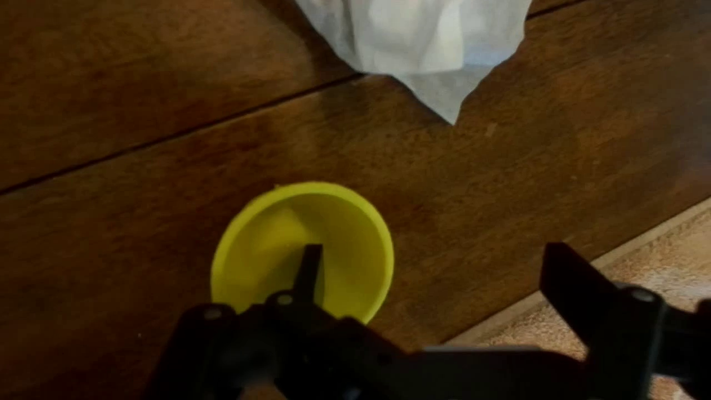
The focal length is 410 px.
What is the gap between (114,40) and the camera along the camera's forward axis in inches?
5.05

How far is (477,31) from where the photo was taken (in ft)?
0.526

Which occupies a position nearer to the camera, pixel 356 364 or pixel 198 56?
pixel 356 364

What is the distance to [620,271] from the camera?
0.238m

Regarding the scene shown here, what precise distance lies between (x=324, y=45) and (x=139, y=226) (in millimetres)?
93

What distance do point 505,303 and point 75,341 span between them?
19.2cm

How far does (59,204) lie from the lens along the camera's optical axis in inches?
5.18

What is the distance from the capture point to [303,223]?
15.8 cm

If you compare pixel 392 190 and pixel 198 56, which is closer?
pixel 198 56

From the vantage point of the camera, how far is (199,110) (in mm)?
142

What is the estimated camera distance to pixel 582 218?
0.227m

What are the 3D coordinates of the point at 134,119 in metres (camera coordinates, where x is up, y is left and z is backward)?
(0.028, 0.074, -0.135)

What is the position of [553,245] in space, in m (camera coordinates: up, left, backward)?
(-0.016, -0.073, -0.153)

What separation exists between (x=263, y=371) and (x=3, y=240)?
0.093 metres

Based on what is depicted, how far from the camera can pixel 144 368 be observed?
6.03 inches

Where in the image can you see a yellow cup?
(355, 244)

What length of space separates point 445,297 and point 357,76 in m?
0.113

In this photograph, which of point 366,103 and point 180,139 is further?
point 366,103
